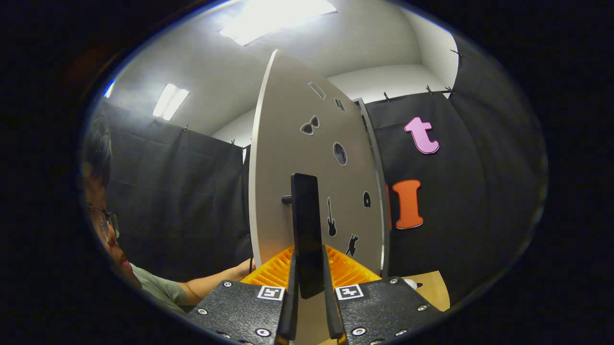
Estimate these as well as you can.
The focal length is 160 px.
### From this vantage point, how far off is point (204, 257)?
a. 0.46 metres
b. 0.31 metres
b.

